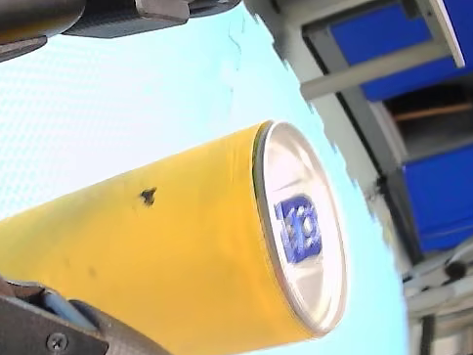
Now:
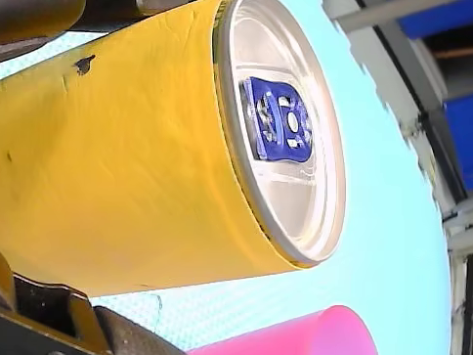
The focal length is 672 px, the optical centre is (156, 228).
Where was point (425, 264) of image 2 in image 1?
[387, 329]
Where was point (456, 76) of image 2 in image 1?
[416, 138]
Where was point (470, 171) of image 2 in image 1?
[426, 232]
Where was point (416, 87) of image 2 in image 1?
[375, 151]
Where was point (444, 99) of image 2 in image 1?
[403, 161]
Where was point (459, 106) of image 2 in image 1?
[418, 167]
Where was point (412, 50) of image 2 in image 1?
[373, 115]
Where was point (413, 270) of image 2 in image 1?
[376, 335]
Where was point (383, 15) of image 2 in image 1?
[347, 81]
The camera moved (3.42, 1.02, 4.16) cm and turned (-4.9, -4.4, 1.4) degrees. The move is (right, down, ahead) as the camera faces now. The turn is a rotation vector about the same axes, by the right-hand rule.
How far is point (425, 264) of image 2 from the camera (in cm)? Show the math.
Match in image 1: (387, 329)
Lens distortion: too large to triangulate
Depth ~ 70.8 cm
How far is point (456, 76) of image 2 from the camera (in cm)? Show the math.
Match in image 1: (416, 138)
Lens distortion: too large to triangulate
Depth ~ 257.4 cm
